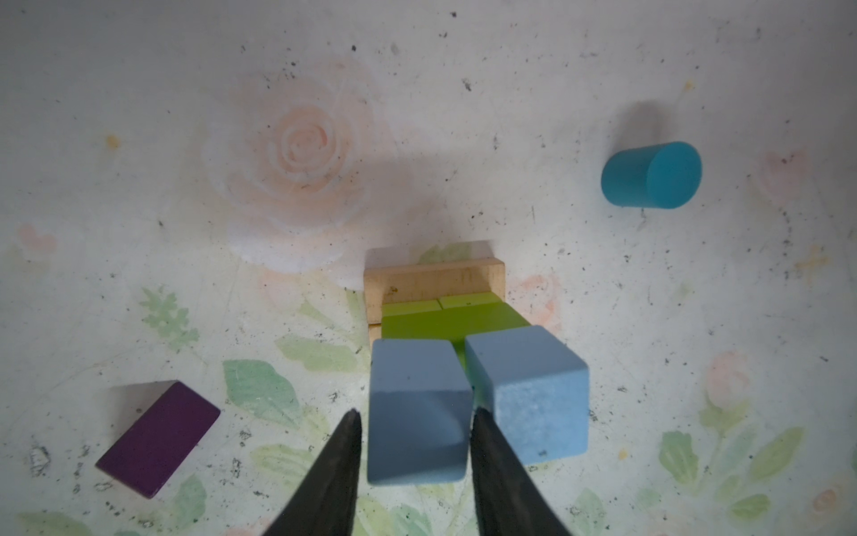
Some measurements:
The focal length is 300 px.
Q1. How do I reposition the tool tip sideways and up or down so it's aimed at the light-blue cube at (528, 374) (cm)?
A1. Translate 3.3 cm to the right and 2.0 cm up.

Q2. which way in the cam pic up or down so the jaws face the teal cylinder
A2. Up, in its own frame.

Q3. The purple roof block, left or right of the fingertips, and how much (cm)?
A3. Something like 13.1 cm to the left.

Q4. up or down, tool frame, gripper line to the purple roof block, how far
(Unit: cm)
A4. Moving 5.9 cm down aligns it.

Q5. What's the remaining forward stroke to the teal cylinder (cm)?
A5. 8.1 cm in the pointing direction.

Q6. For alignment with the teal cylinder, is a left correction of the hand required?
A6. no

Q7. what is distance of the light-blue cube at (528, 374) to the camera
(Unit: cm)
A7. The camera is 8.8 cm from the light-blue cube at (528, 374).

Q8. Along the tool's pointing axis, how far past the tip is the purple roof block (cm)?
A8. 3.3 cm from the fingertips.

